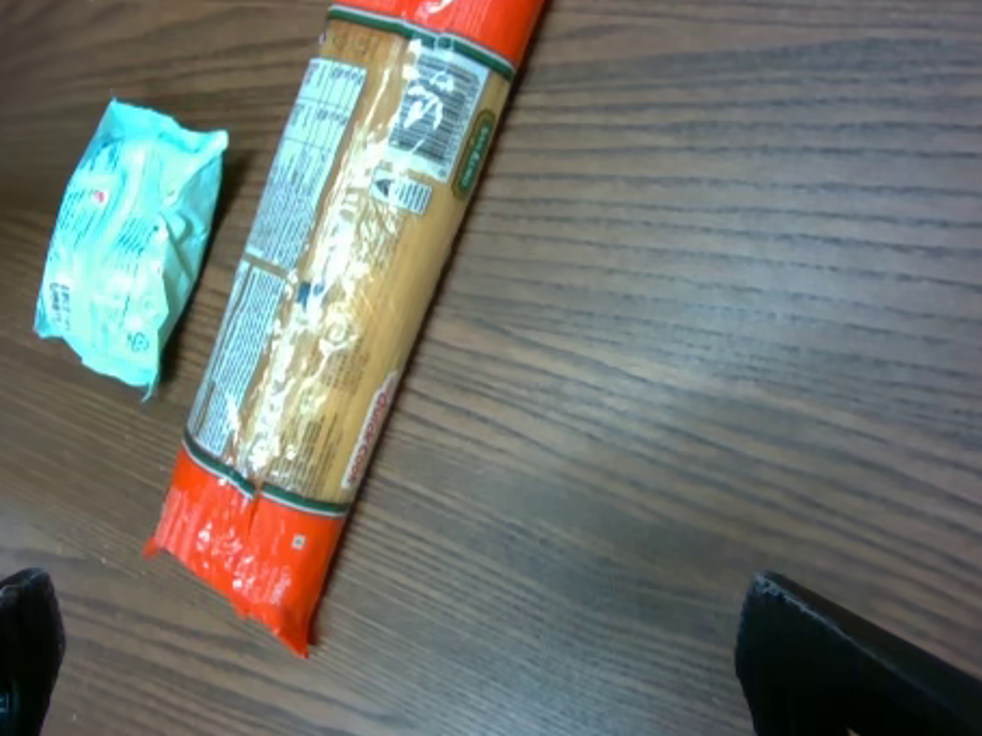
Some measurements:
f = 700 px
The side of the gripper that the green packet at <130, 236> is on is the left.
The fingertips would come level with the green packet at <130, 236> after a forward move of 23.8 centimeters.
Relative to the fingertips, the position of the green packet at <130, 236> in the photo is higher.
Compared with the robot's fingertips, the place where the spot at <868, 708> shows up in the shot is lower.
